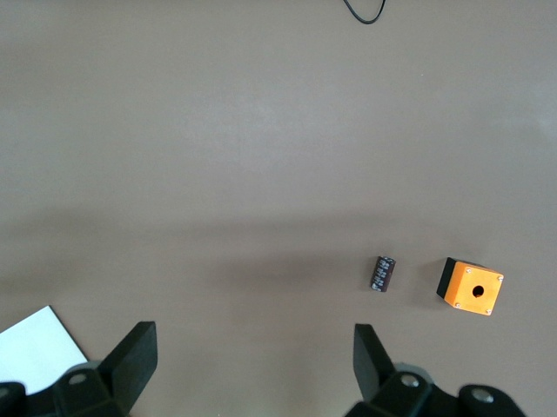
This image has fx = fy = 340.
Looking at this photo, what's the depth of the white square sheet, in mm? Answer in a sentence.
From the viewpoint of this photo, the white square sheet is 567 mm away.
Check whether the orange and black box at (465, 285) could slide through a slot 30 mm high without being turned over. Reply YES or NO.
NO.
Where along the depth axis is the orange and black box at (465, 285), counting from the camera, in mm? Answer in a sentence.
From the viewpoint of this photo, the orange and black box at (465, 285) is 587 mm away.
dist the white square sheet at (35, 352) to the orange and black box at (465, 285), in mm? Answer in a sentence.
The Euclidean distance from the white square sheet at (35, 352) to the orange and black box at (465, 285) measures 749 mm.
